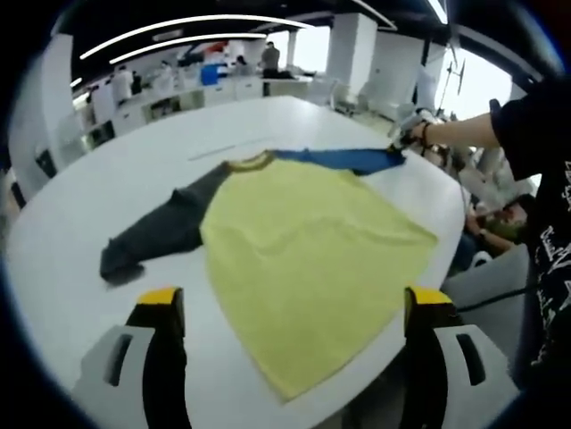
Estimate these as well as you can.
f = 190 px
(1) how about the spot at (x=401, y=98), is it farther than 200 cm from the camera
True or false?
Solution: True
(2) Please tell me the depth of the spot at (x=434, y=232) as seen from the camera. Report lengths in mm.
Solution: Approximately 310 mm.
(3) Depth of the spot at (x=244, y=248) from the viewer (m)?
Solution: Estimated at 0.258 m.
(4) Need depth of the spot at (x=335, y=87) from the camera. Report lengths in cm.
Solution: About 219.1 cm from the camera.
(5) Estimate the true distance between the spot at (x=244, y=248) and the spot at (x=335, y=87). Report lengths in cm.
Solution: It comes to 269.3 cm.
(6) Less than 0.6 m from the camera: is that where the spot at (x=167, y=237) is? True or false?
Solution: True
